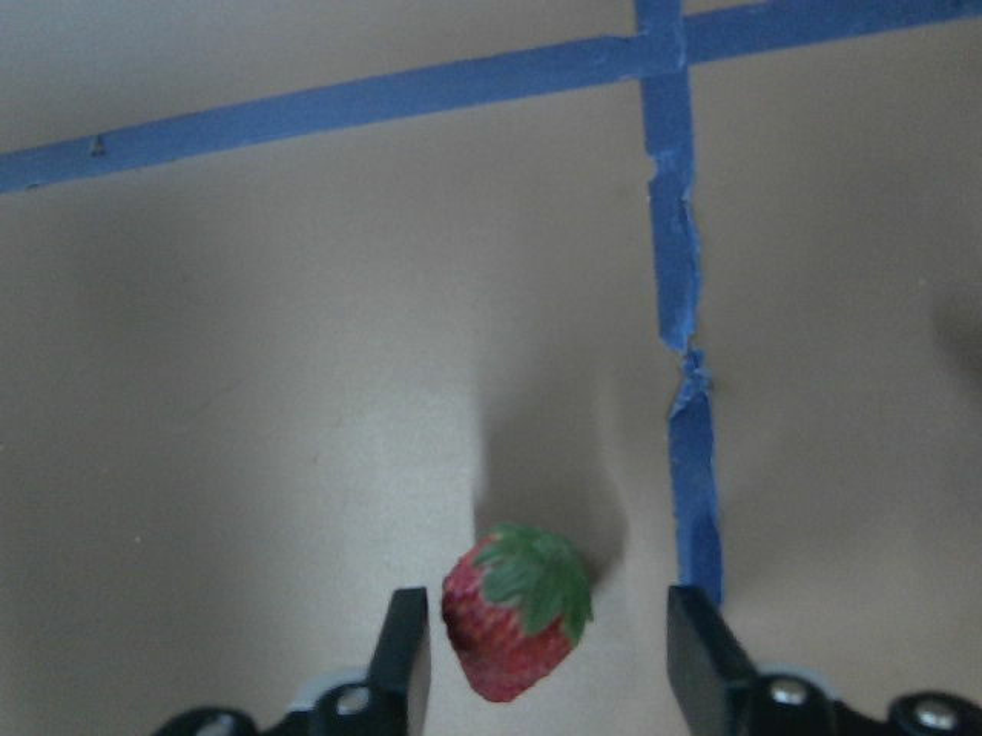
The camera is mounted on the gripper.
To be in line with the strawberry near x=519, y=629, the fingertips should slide 0.3 in left.
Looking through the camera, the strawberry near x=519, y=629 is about 5.6 in away.
